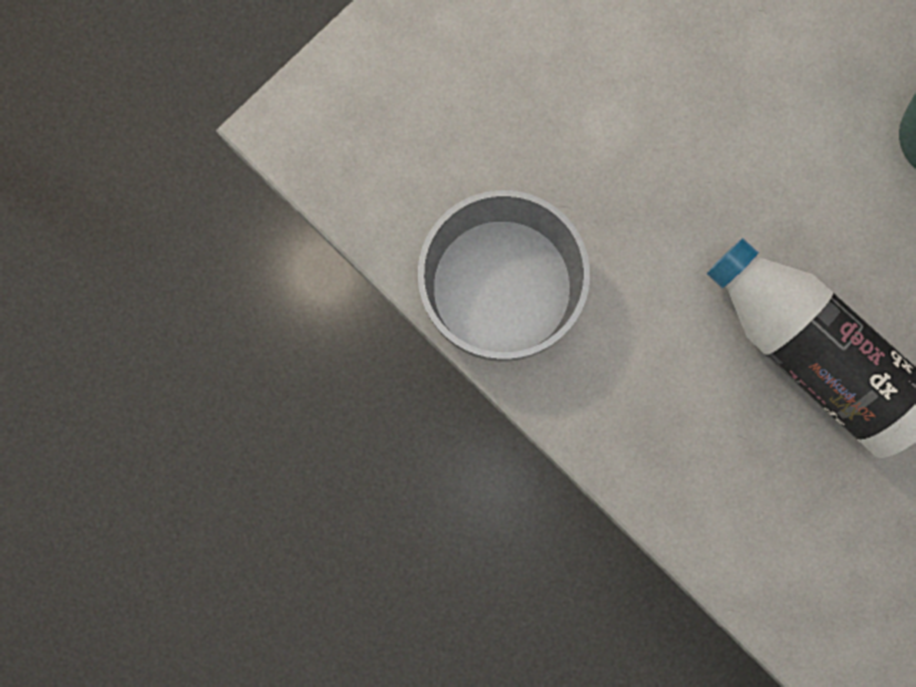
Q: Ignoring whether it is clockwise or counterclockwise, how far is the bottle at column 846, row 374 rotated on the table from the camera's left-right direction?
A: Around 45 deg
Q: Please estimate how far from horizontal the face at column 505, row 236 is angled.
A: Around 0 deg
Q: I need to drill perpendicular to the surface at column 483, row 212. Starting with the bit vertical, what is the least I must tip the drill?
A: Around 84 deg
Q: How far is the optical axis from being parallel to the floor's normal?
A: Around 8 deg
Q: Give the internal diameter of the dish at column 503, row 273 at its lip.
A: Around 9.4 cm
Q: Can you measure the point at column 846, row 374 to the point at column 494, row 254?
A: Around 21.8 cm
